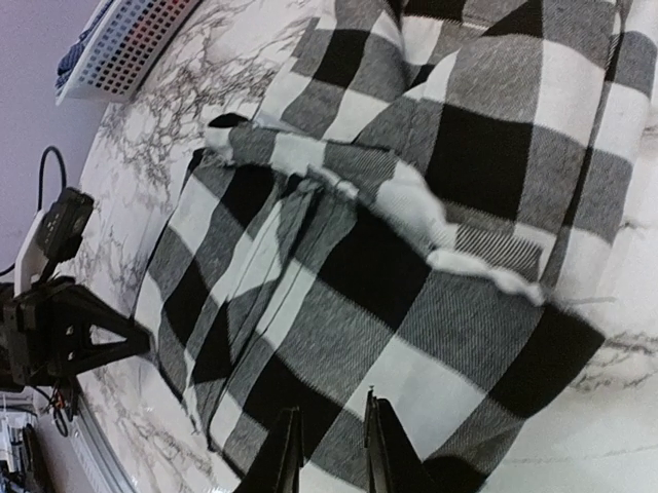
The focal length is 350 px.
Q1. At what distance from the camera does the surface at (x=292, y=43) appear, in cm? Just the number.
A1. 25.1

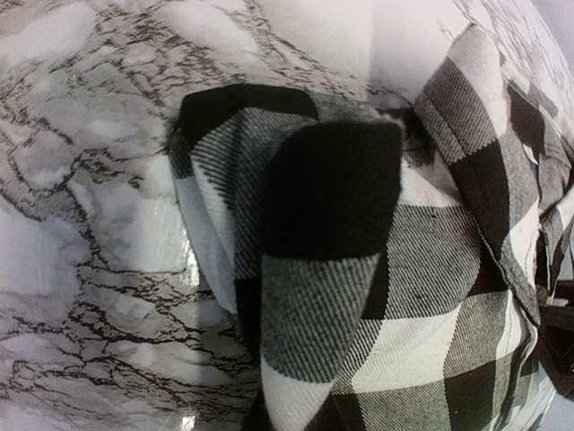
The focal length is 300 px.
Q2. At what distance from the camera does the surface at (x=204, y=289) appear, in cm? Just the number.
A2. 8.8

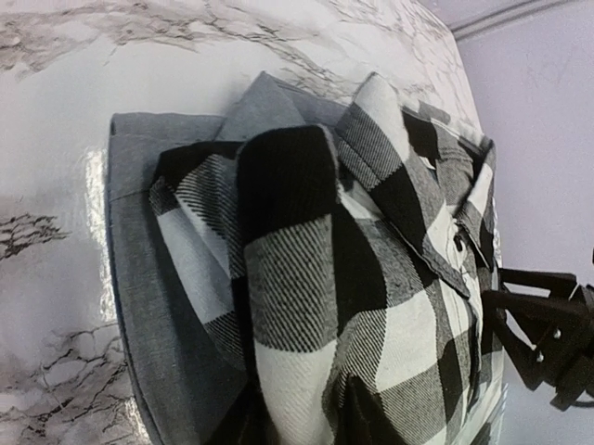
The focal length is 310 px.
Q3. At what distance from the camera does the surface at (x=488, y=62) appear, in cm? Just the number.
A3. 47.5

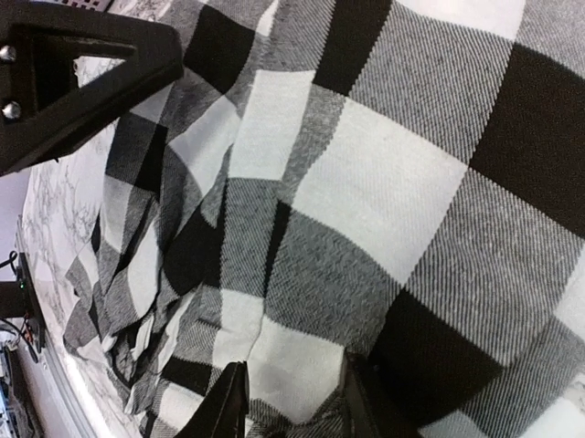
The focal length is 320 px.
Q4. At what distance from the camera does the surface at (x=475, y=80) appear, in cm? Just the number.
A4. 7.2

